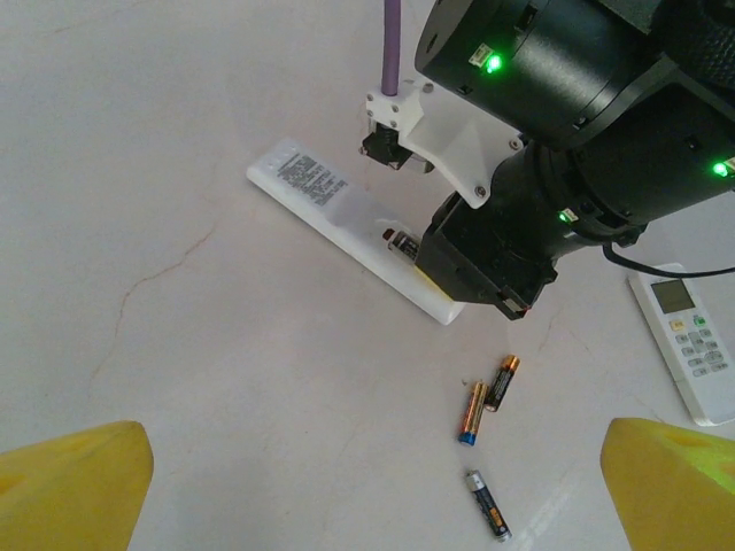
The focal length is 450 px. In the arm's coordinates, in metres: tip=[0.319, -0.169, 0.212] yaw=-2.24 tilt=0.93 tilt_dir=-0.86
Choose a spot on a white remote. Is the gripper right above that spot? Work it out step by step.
White remote: at (697, 358)
Spot straight below the gripper: (293, 477)
Error right in the image: about 0.311 m
Error up in the image: about 0.085 m
Image right, in the arm's axes = (cos(yaw), sin(yaw)) = (cos(-2.24), sin(-2.24)) = (-0.620, -0.784)
Image up, in the arm's axes = (-sin(yaw), cos(yaw)) = (0.784, -0.620)
Move = error right * image right + error up * image up = 0.311 * (-0.620, -0.784) + 0.085 * (0.784, -0.620) = (-0.126, -0.297) m
New position = tip + move = (0.319, -0.169) + (-0.126, -0.297) = (0.193, -0.466) m
Length of the move = sqrt((-0.126)^2 + (-0.297)^2) = 0.323 m
Lined up (within 0.02 m)? 0.323 >= 0.02, so no
